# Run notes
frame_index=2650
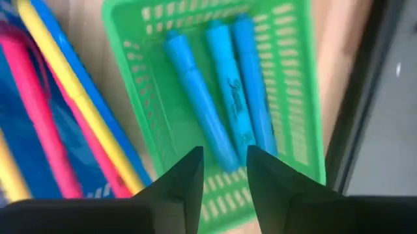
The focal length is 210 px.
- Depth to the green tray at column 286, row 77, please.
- 15.2 centimetres
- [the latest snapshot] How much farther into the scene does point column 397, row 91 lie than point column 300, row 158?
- 5.3 centimetres
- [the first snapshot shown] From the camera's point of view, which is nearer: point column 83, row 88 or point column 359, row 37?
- point column 83, row 88
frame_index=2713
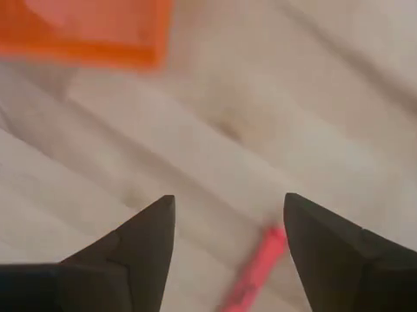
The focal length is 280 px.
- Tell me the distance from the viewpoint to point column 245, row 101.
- 19.8 centimetres
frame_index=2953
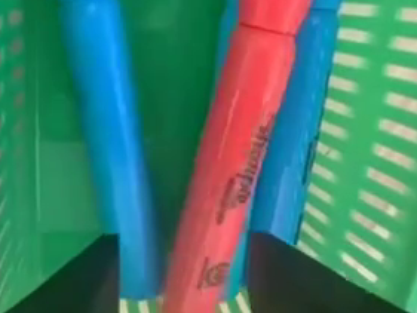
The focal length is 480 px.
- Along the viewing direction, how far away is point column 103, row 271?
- 8.1 centimetres
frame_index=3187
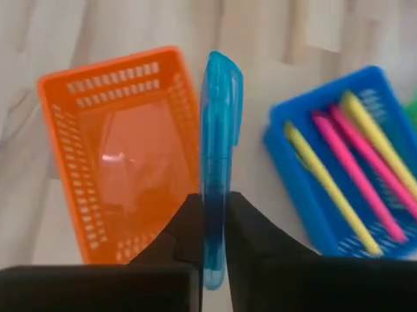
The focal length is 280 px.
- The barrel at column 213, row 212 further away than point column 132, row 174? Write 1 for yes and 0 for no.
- 0
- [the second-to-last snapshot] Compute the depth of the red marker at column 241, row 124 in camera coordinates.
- 12.2 centimetres
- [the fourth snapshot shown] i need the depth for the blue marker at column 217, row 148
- 10.2 centimetres
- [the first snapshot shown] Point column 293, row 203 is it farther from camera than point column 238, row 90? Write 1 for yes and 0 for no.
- 0
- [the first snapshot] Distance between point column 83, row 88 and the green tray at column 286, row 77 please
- 13.1 centimetres
